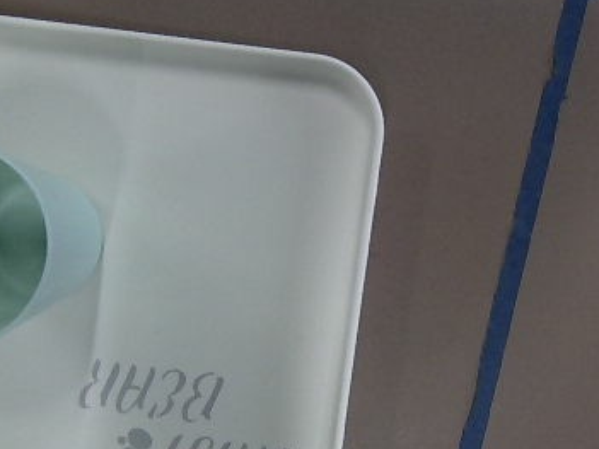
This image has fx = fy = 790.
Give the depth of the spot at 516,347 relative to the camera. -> It's about 353 millimeters away.
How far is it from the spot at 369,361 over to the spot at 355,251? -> Around 51 millimeters, point to point.
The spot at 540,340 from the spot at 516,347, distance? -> About 11 millimeters, straight-line.
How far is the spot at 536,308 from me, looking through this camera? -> The depth is 352 millimeters.
